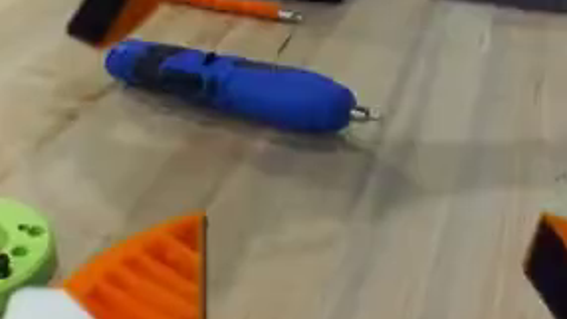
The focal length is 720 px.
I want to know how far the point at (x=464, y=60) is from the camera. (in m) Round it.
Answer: 0.70 m.
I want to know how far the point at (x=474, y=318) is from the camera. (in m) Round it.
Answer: 0.42 m.
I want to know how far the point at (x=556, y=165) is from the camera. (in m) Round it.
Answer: 0.56 m.
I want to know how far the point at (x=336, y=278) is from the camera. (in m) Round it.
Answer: 0.43 m.
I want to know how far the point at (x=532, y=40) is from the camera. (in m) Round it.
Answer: 0.76 m.
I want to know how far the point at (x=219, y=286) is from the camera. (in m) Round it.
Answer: 0.41 m.
